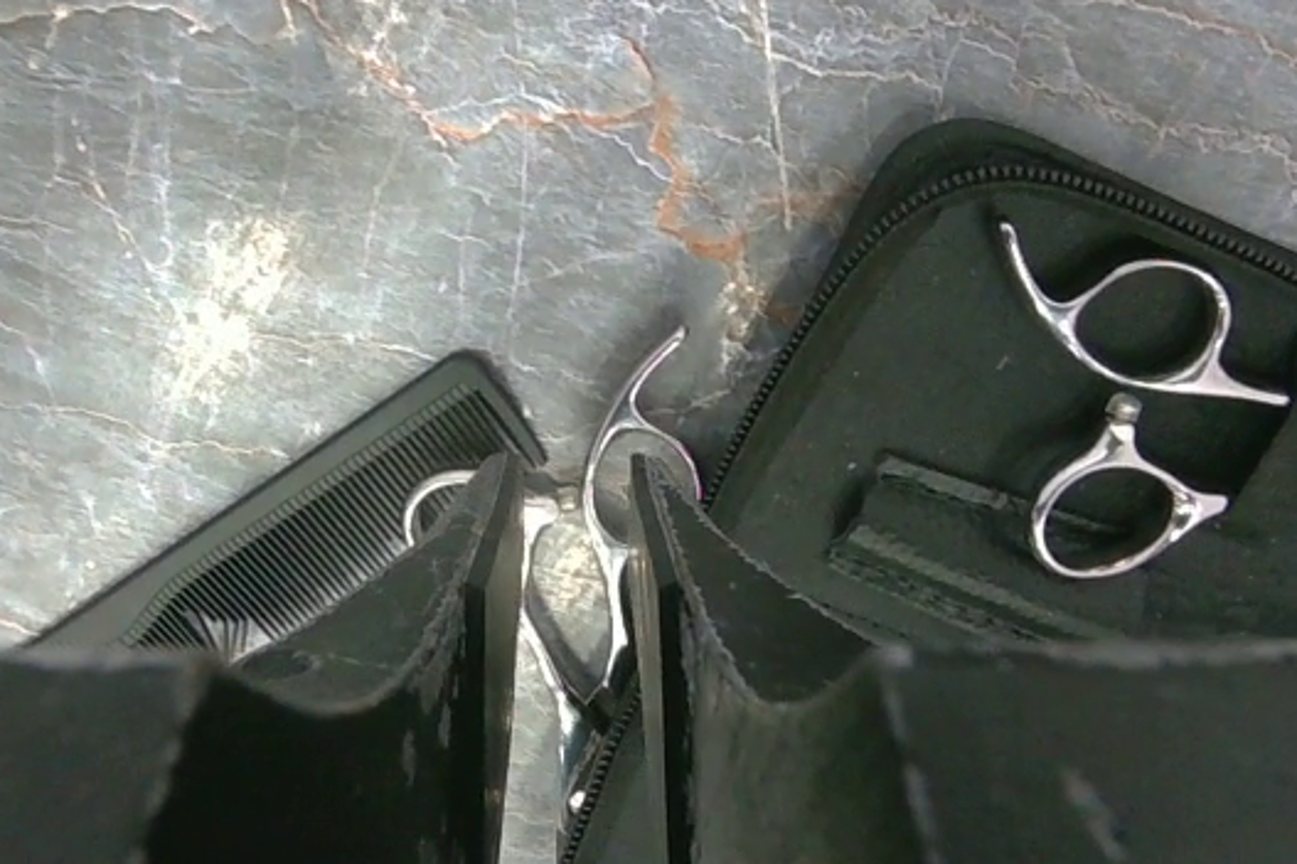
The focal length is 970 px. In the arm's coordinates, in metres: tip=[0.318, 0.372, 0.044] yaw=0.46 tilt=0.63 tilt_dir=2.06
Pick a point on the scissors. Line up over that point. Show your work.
Scissors: pixel (1197, 377)
Where the gripper would land: (580, 421)
Gap right in the picture ≈ 0.101 m
Gap up in the picture ≈ 0.012 m
Picture right, in the arm's axes = (cos(yaw), sin(yaw)) = (cos(0.46), sin(0.46)) = (0.896, 0.444)
Picture up, in the arm's axes = (-sin(yaw), cos(yaw)) = (-0.444, 0.896)
Move = gap right × picture right + gap up × picture up = 0.101 × (0.896, 0.444) + 0.012 × (-0.444, 0.896) = (0.085, 0.056) m
Goal = tip + move = (0.318, 0.372) + (0.085, 0.056) = (0.403, 0.428) m
Distance to move = √(0.085² + 0.056²) = 0.102 m
Lined up to begin with (within 0.02 m)? 0.102 ≥ 0.02, so no
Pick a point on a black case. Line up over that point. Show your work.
Black case: pixel (901, 434)
Where the gripper would land: (580, 421)
Gap right in the picture ≈ 0.056 m
Gap up in the picture ≈ 0.000 m
Picture right, in the arm's axes = (cos(yaw), sin(yaw)) = (cos(0.46), sin(0.46)) = (0.896, 0.444)
Picture up, in the arm's axes = (-sin(yaw), cos(yaw)) = (-0.444, 0.896)
Move = gap right × picture right + gap up × picture up = 0.056 × (0.896, 0.444) + 0.000 × (-0.444, 0.896) = (0.050, 0.025) m
Goal = tip + move = (0.318, 0.372) + (0.050, 0.025) = (0.368, 0.397) m
Distance to move = √(0.050² + 0.025²) = 0.056 m
Lined up to begin with (within 0.02 m)? 0.056 ≥ 0.02, so no
